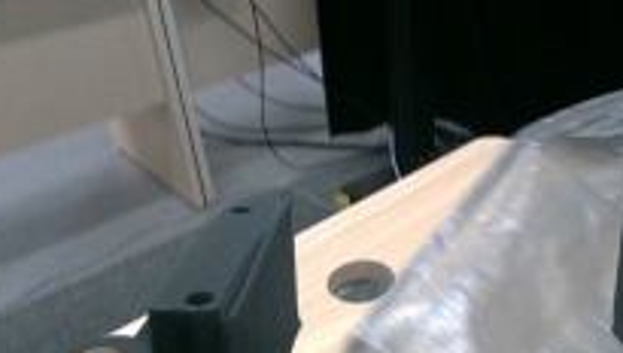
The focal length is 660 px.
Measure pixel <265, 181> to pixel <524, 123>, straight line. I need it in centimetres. Estimated: 80.7 centimetres.
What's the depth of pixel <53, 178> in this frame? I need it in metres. 2.194 metres from the camera.
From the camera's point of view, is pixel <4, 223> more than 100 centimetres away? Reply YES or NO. YES.
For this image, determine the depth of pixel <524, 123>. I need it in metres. Roughly 1.490 metres from the viewpoint.
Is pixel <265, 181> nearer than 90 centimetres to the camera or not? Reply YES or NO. NO.
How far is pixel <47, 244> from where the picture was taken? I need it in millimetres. 1856 millimetres.
